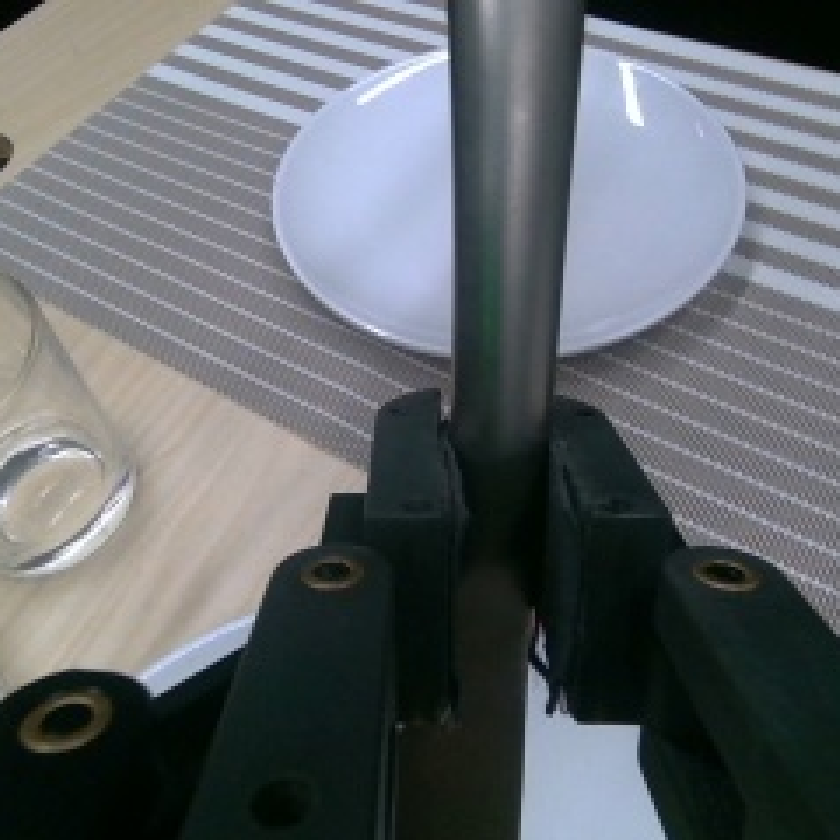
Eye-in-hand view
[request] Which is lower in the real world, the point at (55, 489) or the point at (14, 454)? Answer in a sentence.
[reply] The point at (55, 489) is lower.
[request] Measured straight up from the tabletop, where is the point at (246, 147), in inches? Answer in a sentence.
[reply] It's 0.0 inches up.
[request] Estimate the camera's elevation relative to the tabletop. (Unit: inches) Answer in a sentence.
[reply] The camera is at 9.4 inches.
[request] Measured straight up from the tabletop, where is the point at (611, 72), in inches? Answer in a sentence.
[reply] It's 0.7 inches up.
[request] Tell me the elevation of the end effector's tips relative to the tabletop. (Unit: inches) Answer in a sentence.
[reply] I'd estimate 5.5 inches.
